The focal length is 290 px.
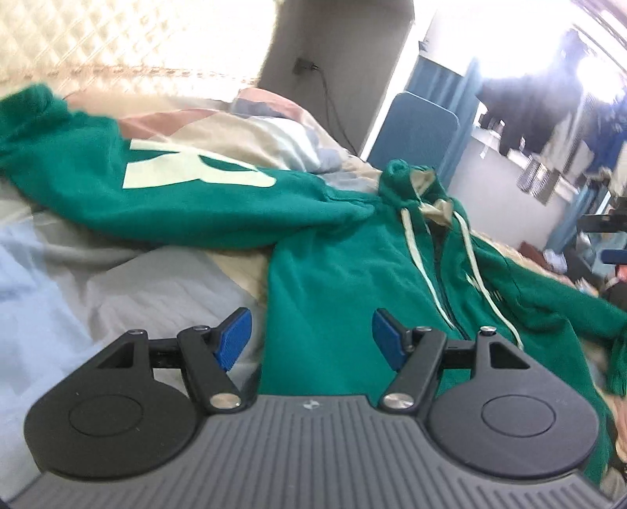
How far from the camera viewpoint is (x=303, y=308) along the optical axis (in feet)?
0.945

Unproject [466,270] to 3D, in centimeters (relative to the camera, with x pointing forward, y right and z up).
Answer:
(49.5, 28.2, -3.0)

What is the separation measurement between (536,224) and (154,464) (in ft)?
10.007

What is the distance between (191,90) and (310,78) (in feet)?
3.124

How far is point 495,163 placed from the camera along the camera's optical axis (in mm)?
2121

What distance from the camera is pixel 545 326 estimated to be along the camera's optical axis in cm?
37.6

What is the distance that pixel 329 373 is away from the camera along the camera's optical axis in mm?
219

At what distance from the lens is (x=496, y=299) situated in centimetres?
45.7

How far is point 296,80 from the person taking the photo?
1.491 metres

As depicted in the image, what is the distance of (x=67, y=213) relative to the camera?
0.194m

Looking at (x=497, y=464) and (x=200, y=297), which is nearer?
(x=497, y=464)

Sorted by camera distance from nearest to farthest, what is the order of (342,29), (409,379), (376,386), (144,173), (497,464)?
1. (497,464)
2. (409,379)
3. (376,386)
4. (144,173)
5. (342,29)

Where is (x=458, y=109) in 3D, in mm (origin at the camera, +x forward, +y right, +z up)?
(1994, 1184, 1173)

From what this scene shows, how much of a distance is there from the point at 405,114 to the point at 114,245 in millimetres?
1559

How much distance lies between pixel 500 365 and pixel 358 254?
35.5 centimetres

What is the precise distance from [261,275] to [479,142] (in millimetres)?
2501

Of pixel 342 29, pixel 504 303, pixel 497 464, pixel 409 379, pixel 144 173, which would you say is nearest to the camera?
pixel 497 464

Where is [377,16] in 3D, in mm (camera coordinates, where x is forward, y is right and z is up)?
(1220, 354, 1322)

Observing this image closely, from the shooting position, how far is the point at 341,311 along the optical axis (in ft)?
0.970

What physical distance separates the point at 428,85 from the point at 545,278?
2.184 meters

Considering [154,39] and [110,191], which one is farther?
[154,39]

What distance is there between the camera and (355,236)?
0.477 metres

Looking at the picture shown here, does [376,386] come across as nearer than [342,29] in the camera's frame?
Yes
